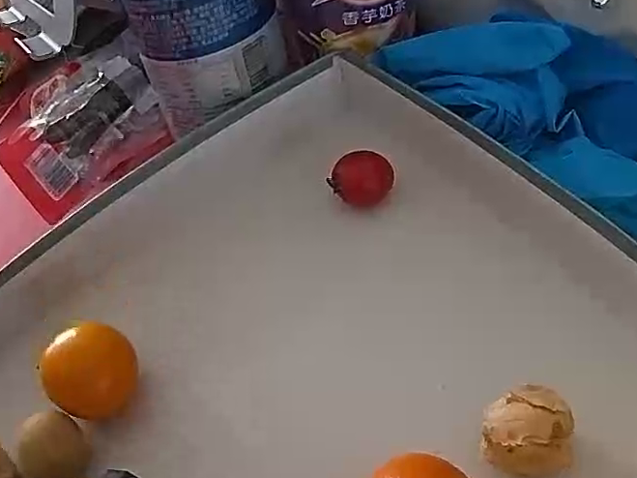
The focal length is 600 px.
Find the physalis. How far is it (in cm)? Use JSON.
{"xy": [528, 430], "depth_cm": 16.5}
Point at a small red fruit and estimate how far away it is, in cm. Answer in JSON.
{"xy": [361, 178], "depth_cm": 22.6}
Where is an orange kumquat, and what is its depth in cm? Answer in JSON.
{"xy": [88, 370], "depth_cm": 17.6}
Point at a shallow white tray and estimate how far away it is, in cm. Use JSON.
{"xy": [294, 321], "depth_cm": 21.2}
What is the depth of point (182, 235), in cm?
23.6
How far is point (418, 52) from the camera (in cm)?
23.5
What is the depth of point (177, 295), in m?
0.221
